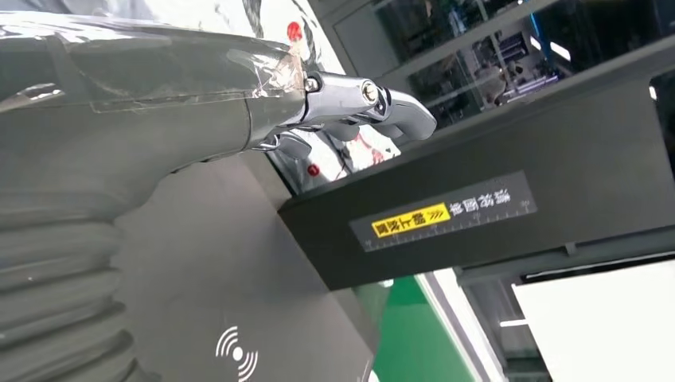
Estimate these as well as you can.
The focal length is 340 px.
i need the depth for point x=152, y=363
0.262 m
